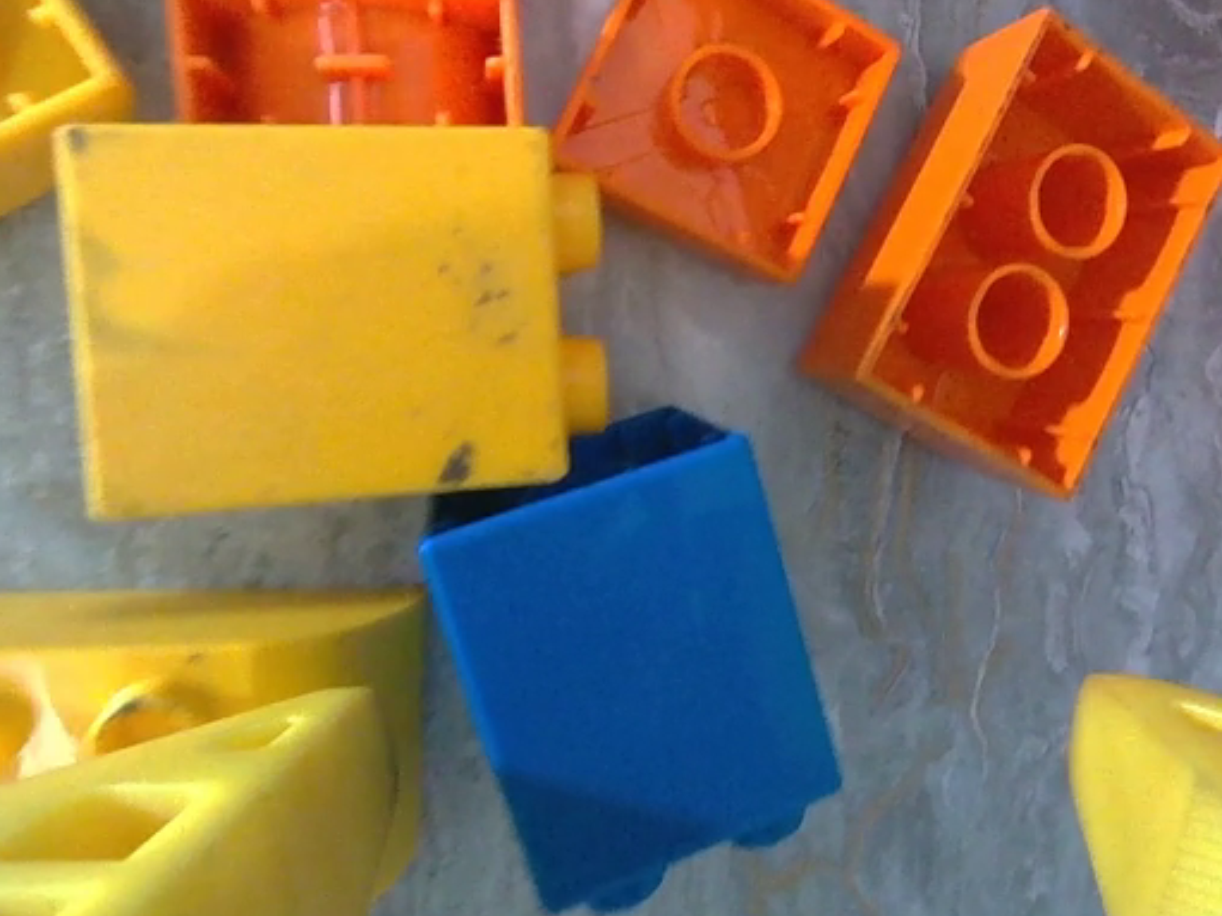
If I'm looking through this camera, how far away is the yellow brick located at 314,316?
Around 7.8cm.
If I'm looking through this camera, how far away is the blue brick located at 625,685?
Around 8.7cm.
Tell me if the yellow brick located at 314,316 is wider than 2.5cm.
Yes.
